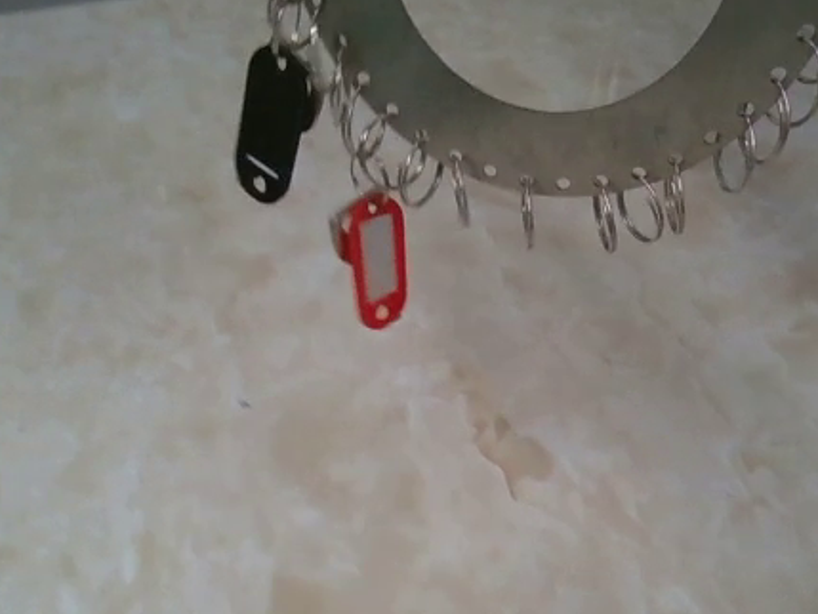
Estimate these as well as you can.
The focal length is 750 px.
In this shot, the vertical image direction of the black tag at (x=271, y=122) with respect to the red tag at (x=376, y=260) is up.
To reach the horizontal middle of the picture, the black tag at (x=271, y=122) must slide right.
